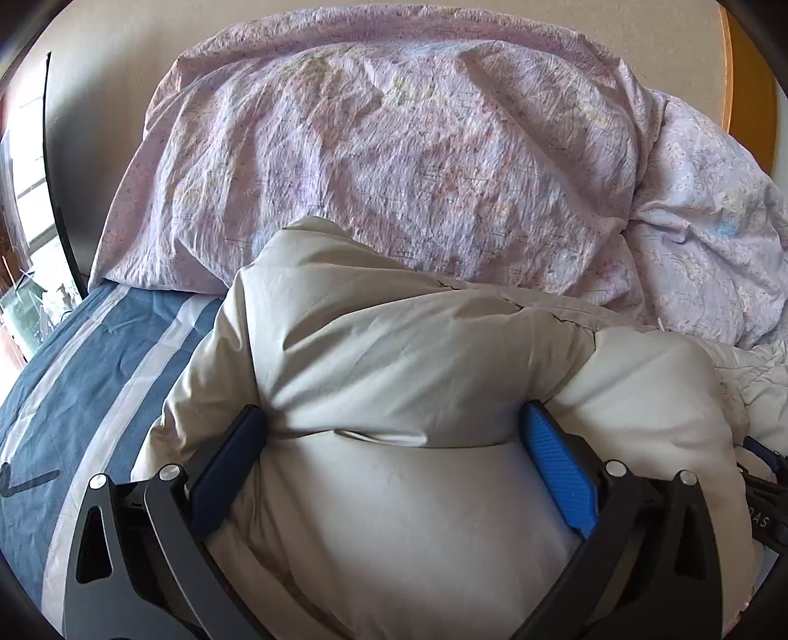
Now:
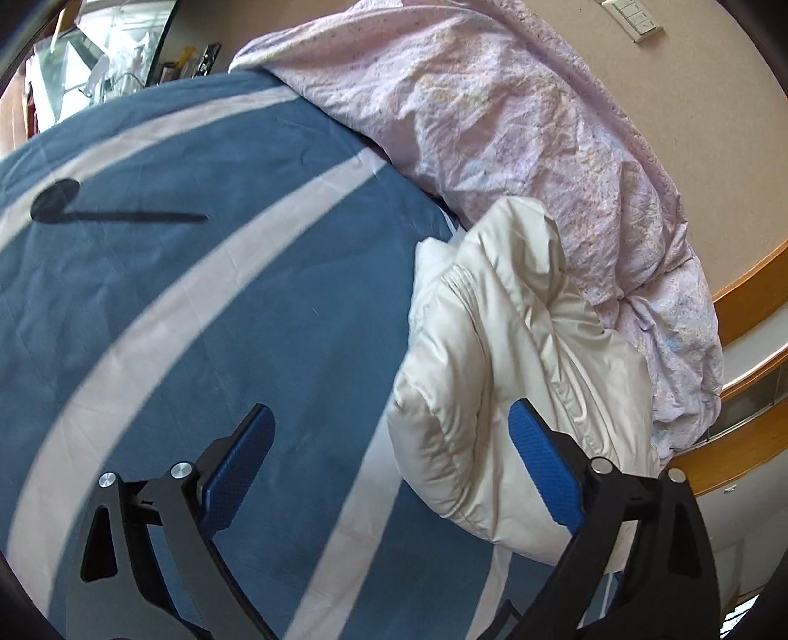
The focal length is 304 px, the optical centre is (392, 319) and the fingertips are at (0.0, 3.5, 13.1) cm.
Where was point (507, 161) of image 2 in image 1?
[290, 199]
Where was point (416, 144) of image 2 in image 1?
[203, 266]
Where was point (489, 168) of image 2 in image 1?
[276, 227]
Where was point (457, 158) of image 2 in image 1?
[238, 249]
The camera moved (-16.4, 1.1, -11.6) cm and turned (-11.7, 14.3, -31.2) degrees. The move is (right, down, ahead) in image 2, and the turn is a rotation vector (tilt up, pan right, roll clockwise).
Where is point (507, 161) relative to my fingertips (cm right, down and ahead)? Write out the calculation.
Match in image 1: (290, 199)
Lens distortion: too large to triangulate
Depth: about 26.3 cm
Right of the camera: about 11.6 cm
Down from the camera: about -16.1 cm
From the fingertips = (right, down, depth) - fingertips = (11.6, -16.1, 26.3) - (0.0, 3.5, 13.1) = (11.6, -19.6, 13.2) cm
Between the fingers? no
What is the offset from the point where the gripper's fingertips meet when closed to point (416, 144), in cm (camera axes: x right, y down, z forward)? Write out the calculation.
Match in image 1: (203, 266)
Lens distortion: too large to triangulate
Depth: about 26.5 cm
Right of the camera: about 2.3 cm
Down from the camera: about -17.4 cm
From the fingertips = (right, down, depth) - fingertips = (2.3, -17.4, 26.5) - (0.0, 3.5, 13.1) = (2.3, -20.9, 13.4) cm
Between the fingers? no
